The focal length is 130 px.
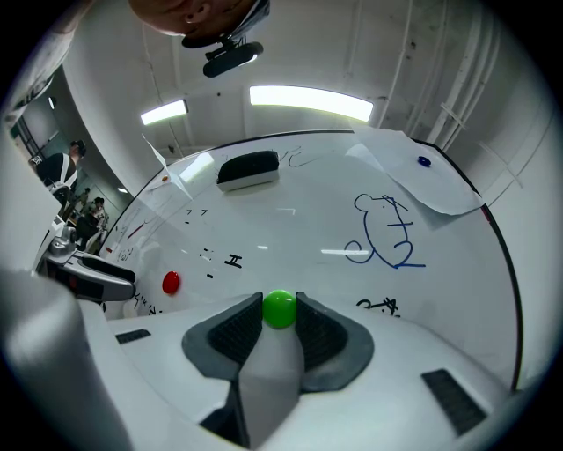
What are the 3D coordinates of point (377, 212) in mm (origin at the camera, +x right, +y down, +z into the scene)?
(116, -17, 139)

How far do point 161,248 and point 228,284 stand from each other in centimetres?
16.2

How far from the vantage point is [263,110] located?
1.627m

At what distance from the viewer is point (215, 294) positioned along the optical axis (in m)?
0.122

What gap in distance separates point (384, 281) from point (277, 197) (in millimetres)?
162

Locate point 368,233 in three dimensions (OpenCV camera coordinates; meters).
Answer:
(0.093, 0.008, 0.127)

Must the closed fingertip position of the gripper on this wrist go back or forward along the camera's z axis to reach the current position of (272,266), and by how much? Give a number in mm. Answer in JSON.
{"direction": "forward", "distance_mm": 23}

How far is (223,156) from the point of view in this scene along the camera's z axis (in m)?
0.363

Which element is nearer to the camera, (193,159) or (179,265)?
(179,265)

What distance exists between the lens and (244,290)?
0.394ft

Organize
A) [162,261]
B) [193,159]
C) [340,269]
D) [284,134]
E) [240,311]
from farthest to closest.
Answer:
[193,159] → [284,134] → [162,261] → [340,269] → [240,311]

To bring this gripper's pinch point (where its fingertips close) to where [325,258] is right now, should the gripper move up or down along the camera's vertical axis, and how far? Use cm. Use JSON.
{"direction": "up", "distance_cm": 2.2}

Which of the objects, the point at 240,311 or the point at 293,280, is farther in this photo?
the point at 293,280

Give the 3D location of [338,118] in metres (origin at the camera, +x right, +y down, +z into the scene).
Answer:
(0.780, -1.474, 1.440)

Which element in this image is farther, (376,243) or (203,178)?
(203,178)

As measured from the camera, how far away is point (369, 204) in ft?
0.486

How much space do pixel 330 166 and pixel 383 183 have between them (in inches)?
3.55

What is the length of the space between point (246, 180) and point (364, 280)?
0.684 feet

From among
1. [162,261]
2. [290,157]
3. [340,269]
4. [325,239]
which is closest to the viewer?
[340,269]

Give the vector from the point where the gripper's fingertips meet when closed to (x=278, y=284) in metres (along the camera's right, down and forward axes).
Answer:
(0.005, 0.000, 0.011)

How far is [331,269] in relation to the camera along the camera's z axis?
11.6 cm

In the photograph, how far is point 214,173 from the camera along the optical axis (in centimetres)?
29.9

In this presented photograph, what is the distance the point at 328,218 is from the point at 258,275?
3.95 inches

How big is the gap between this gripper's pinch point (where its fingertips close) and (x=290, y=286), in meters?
0.017

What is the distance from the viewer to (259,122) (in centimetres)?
178.7

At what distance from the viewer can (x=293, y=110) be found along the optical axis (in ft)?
5.054

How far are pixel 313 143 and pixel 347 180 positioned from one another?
0.168 meters
